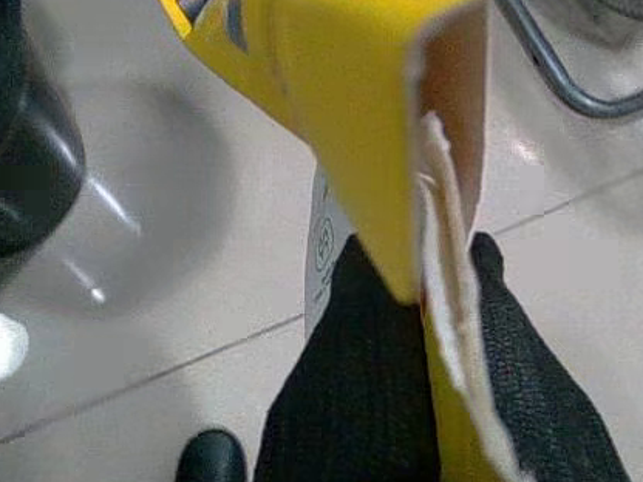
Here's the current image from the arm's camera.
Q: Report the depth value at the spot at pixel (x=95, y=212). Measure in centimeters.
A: 71.6
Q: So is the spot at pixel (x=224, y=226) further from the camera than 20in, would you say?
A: Yes.
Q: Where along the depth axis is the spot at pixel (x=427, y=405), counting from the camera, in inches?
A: 2.5
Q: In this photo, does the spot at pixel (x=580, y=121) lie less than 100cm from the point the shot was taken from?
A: Yes.
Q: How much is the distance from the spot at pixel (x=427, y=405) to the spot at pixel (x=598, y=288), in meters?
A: 0.777
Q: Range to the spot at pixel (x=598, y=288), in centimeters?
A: 76.2
